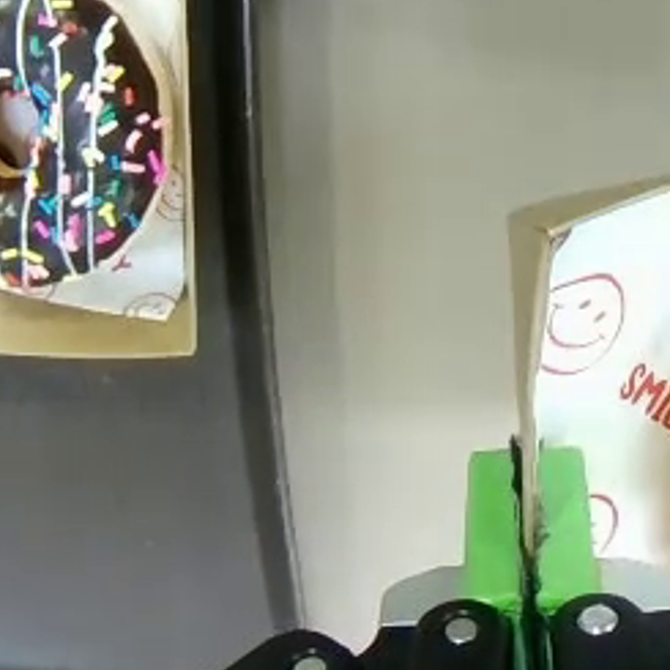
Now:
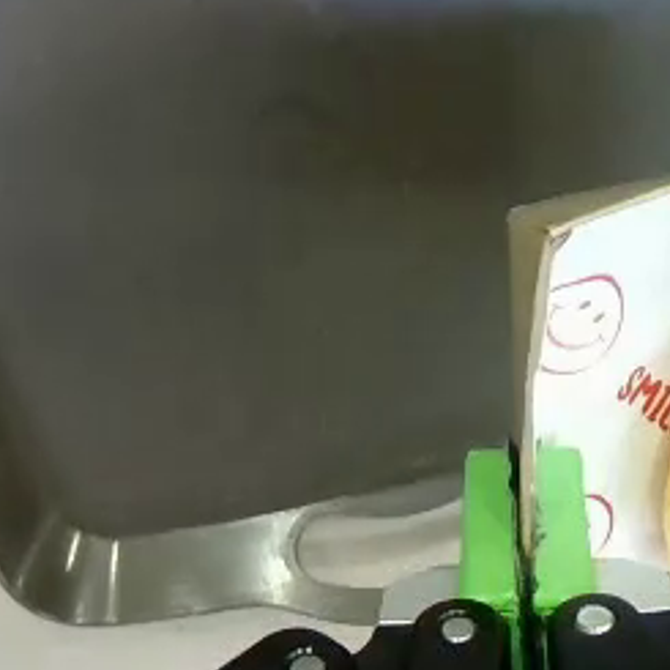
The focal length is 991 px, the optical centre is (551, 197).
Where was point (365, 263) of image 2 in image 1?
out of view
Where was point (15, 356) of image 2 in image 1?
out of view
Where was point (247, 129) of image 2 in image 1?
out of view
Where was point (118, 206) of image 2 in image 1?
out of view
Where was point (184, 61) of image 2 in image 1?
out of view
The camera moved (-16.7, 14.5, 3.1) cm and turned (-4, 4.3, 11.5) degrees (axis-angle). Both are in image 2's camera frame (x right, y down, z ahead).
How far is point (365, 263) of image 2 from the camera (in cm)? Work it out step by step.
Same point in image 1: out of view, so can't triangulate
Depth: about 29.7 cm
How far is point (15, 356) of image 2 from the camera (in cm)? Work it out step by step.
Same point in image 1: out of view, so can't triangulate
Depth: about 27.9 cm
